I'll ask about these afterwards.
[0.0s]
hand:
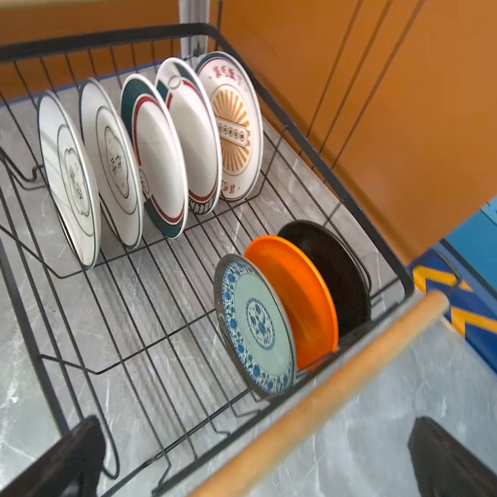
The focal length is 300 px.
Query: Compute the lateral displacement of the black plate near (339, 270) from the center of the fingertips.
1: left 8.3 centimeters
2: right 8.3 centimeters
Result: 2
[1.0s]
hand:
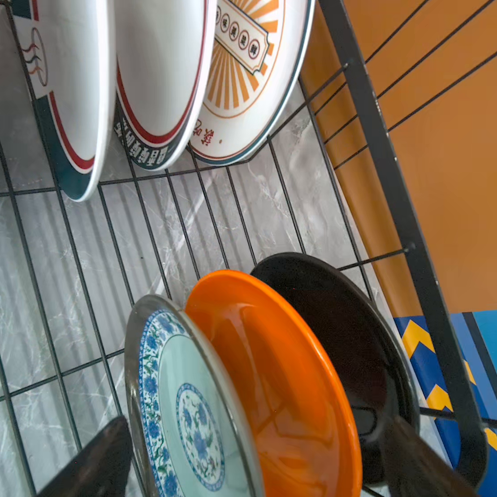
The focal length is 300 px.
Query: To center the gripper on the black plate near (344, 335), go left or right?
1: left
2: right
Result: 2
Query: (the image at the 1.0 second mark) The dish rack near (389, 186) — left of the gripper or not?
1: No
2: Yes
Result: 1
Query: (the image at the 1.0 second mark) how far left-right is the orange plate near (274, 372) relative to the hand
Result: Right 0.9 centimeters.
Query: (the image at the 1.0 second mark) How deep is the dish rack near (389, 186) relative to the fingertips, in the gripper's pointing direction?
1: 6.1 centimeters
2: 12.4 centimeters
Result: 2
